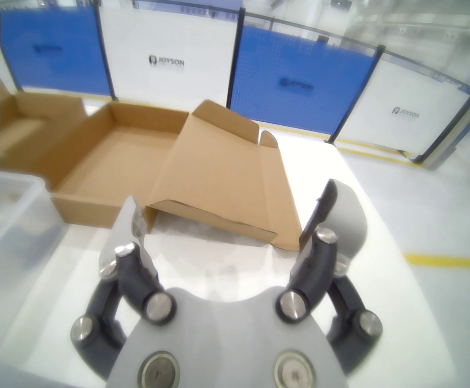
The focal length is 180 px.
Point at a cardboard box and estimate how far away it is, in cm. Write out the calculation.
Location: (201, 166)
Opposite edges: (48, 150), (286, 179)
Size in pixels = √((286 - 48)² + (179 - 150)²) = 240 px
Actual size ≈ 48.5 cm
Depth = focal length · actual size / size in pixels = 180 · 48.5 / 240 = 36.4 cm
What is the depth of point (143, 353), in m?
0.049
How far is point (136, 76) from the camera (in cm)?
209.0
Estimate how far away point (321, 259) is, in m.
0.067
